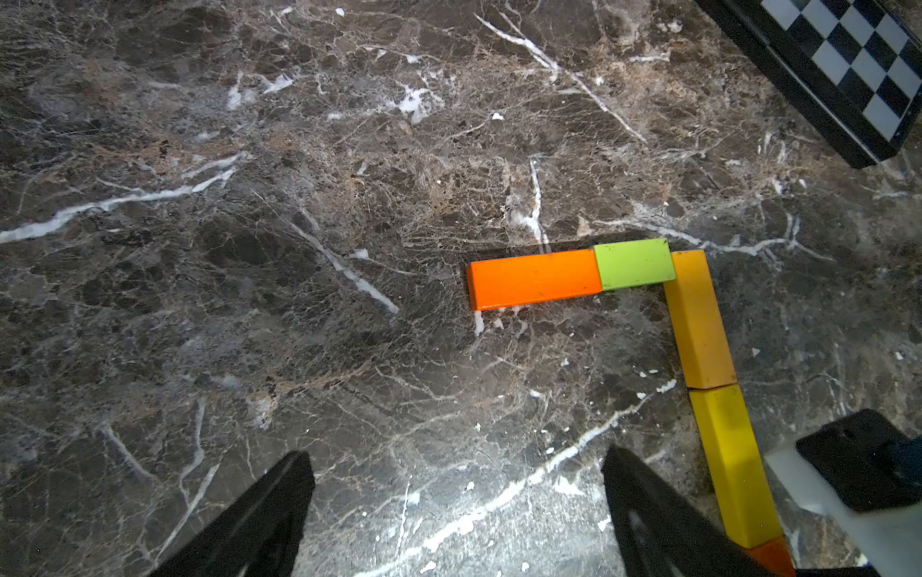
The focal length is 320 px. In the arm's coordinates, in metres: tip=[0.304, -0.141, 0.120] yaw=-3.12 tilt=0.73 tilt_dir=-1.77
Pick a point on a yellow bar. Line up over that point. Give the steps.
Yellow bar: pixel (728, 439)
Going straight down, the gripper lands at: (420, 413)
Gap right in the picture ≈ 0.204 m
Gap up in the picture ≈ -0.019 m
Picture right, in the arm's axes = (cos(yaw), sin(yaw)) = (cos(-3.12), sin(-3.12)) = (-1.000, -0.022)
Picture up, in the arm's axes = (-sin(yaw), cos(yaw)) = (0.022, -1.000)
Move = gap right * picture right + gap up * picture up = 0.204 * (-1.000, -0.022) + (-0.019) * (0.022, -1.000) = (-0.204, 0.015) m
New position = tip + move = (0.304, -0.141) + (-0.204, 0.015) = (0.100, -0.126) m
Length of the move = sqrt((-0.204)^2 + 0.015^2) = 0.205 m
Lined up to begin with (within 0.02 m)? 0.205 >= 0.02, so no
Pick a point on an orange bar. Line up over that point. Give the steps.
Orange bar: pixel (516, 281)
Going straight down, the gripper lands at: (420, 413)
Gap right in the picture ≈ 0.059 m
Gap up in the picture ≈ 0.076 m
Picture right, in the arm's axes = (cos(yaw), sin(yaw)) = (cos(-3.12), sin(-3.12)) = (-1.000, -0.022)
Picture up, in the arm's axes = (-sin(yaw), cos(yaw)) = (0.022, -1.000)
Move = gap right * picture right + gap up * picture up = 0.059 * (-1.000, -0.022) + 0.076 * (0.022, -1.000) = (-0.057, -0.077) m
New position = tip + move = (0.304, -0.141) + (-0.057, -0.077) = (0.247, -0.218) m
Length of the move = sqrt((-0.057)^2 + (-0.077)^2) = 0.096 m
Lined up to begin with (within 0.02 m)? 0.096 >= 0.02, so no
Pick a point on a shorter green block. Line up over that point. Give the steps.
Shorter green block: pixel (635, 263)
Going straight down, the gripper lands at: (420, 413)
Gap right in the picture ≈ 0.147 m
Gap up in the picture ≈ 0.091 m
Picture right, in the arm's axes = (cos(yaw), sin(yaw)) = (cos(-3.12), sin(-3.12)) = (-1.000, -0.022)
Picture up, in the arm's axes = (-sin(yaw), cos(yaw)) = (0.022, -1.000)
Move = gap right * picture right + gap up * picture up = 0.147 * (-1.000, -0.022) + 0.091 * (0.022, -1.000) = (-0.145, -0.094) m
New position = tip + move = (0.304, -0.141) + (-0.145, -0.094) = (0.159, -0.235) m
Length of the move = sqrt((-0.145)^2 + (-0.094)^2) = 0.173 m
Lined up to begin with (within 0.02 m)? 0.173 >= 0.02, so no
